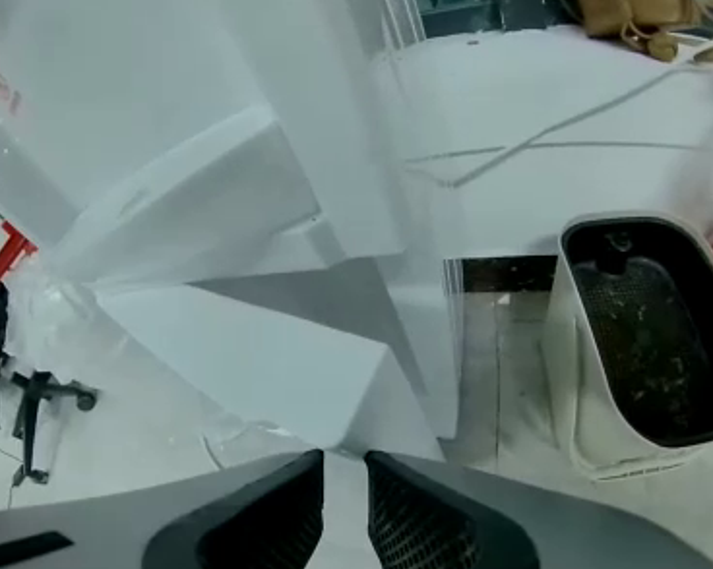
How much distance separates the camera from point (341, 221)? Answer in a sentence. Along the camera's viewing axis, point (341, 221) is 10.3 centimetres out.
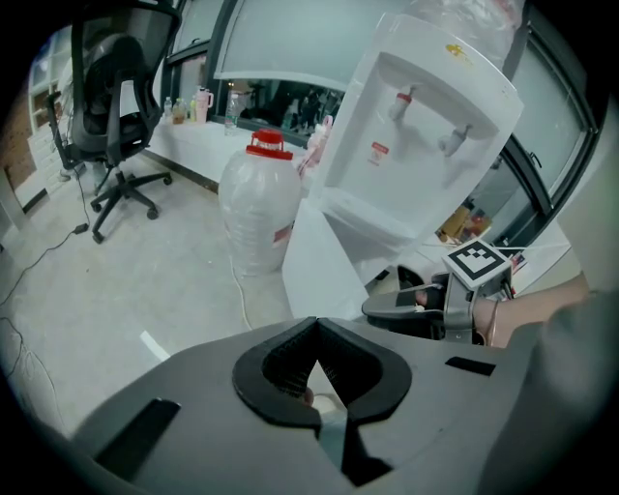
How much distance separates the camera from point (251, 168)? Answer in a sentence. Along the camera's viewing axis, point (251, 168) is 31.3 centimetres out.
